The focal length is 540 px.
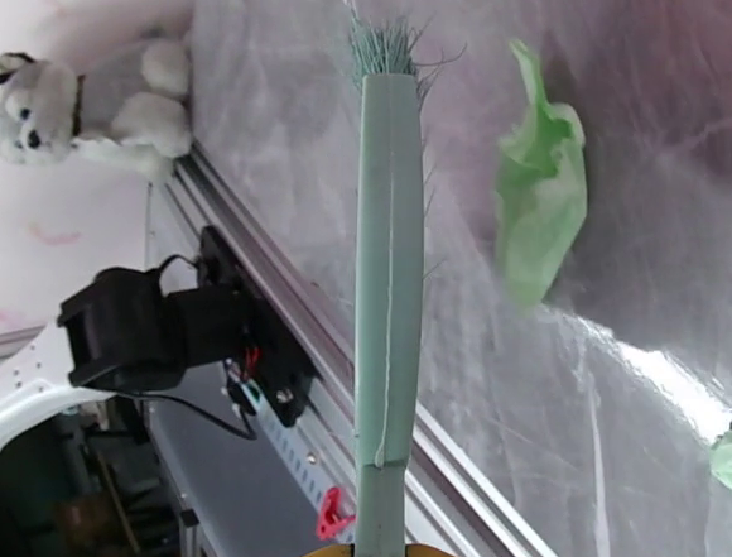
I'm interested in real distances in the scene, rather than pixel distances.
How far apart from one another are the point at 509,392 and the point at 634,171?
11.3 cm

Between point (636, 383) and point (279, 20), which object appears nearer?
point (636, 383)

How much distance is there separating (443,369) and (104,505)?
9.934ft

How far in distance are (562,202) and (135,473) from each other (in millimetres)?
3390

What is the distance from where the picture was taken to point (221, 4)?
42.1 centimetres

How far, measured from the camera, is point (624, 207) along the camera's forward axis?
0.17 meters

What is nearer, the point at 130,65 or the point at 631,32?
the point at 631,32

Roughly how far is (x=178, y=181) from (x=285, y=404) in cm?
29.4

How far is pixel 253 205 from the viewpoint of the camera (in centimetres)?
41.0

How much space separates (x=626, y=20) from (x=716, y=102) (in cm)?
4.5

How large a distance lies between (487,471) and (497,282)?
0.316ft

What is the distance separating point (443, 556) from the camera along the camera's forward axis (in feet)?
0.26

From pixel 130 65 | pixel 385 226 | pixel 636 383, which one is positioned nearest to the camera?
pixel 385 226

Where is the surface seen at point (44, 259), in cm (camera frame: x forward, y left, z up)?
(61.7, 43.1, 3.0)

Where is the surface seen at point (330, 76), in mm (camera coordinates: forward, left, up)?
(306, 22, 122)

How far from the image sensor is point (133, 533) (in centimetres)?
249.3

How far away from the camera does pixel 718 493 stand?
5.93 inches

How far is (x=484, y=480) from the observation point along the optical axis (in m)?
0.25

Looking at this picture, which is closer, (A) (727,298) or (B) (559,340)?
(A) (727,298)

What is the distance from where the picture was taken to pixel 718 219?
0.479ft

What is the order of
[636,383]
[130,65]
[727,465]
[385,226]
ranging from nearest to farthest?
1. [385,226]
2. [727,465]
3. [636,383]
4. [130,65]

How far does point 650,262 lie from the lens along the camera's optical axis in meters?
0.17

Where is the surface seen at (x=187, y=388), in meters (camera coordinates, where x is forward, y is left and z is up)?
(0.619, 0.219, -0.133)
